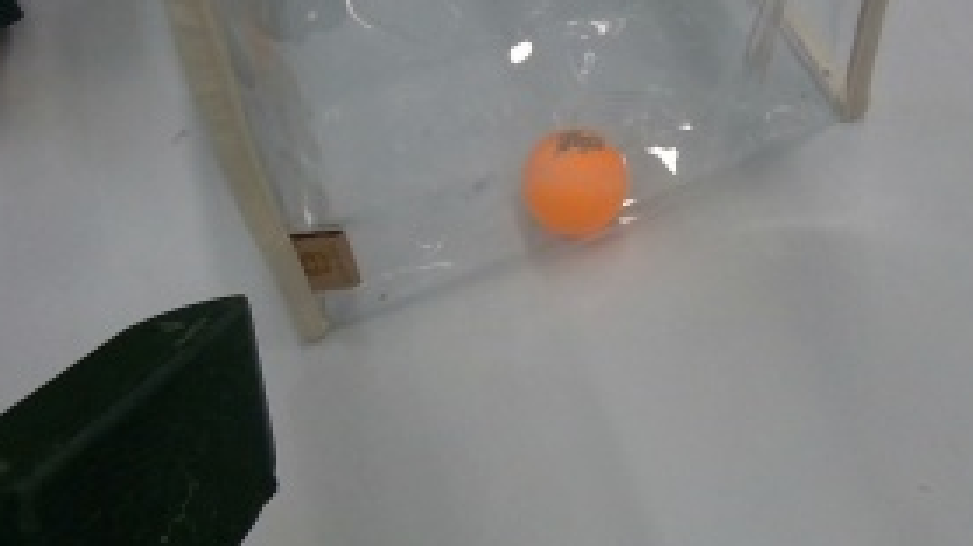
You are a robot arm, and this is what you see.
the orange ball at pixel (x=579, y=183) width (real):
40 mm.
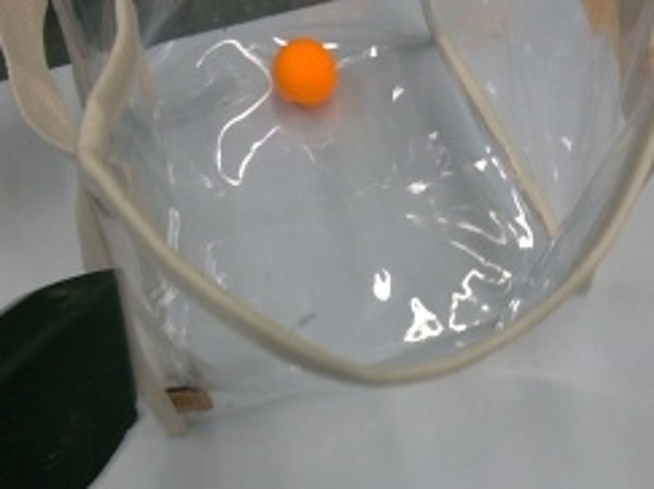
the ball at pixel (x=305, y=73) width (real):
42 mm.
